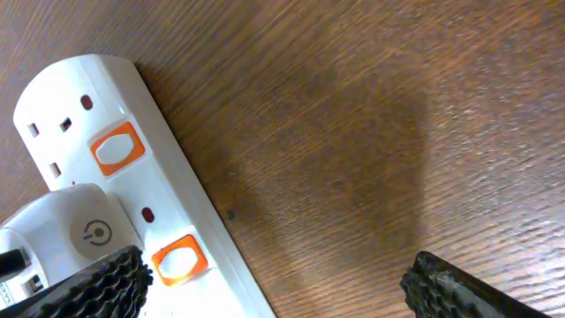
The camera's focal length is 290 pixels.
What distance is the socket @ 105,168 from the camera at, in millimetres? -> 121 mm.
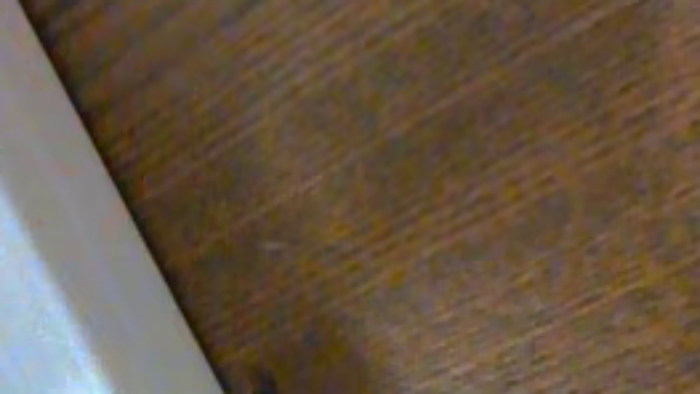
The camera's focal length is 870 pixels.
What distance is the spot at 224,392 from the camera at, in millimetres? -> 123 mm.
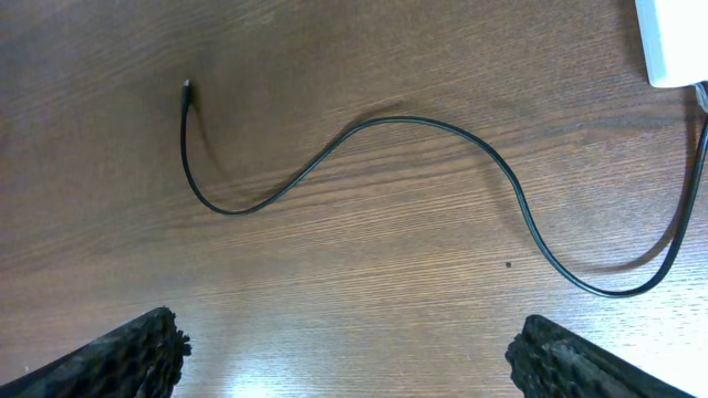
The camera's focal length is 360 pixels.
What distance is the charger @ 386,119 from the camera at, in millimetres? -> 292 mm.
